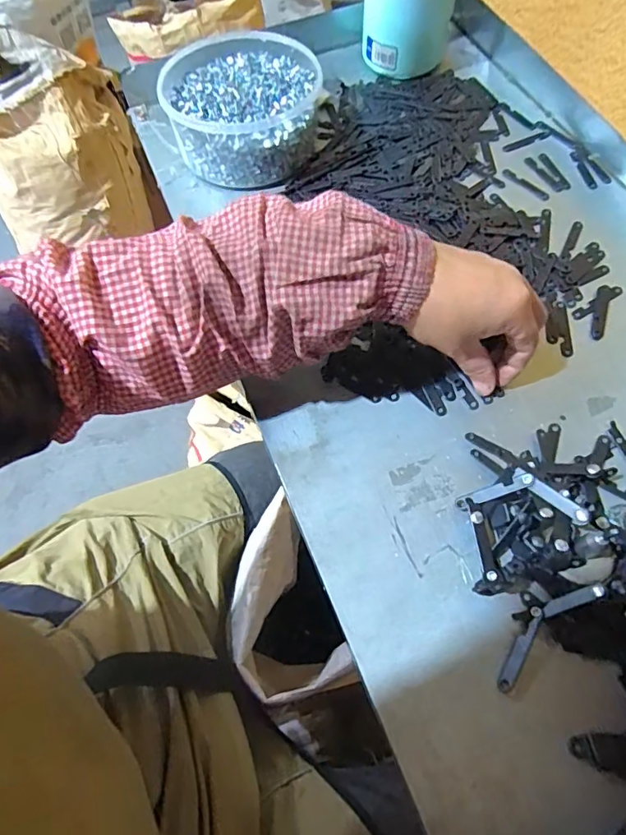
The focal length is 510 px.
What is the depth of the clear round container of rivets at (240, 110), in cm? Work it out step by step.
Endpoints: (156, 93), (322, 93)
Physical size ≈ 16.4 cm
Apparent size = 322 - 156 = 166 px
Distance = focal length * physical size / apparent size = 510 * 16.4 / 166 = 50.4 cm
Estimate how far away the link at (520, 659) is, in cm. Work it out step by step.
Endpoints: (535, 617), (501, 692)
Physical size ≈ 4.9 cm
Apparent size = sqrt((535 - 501)^2 + (692 - 617)^2) = 82 px
Distance = focal length * physical size / apparent size = 510 * 4.9 / 82 = 30.5 cm
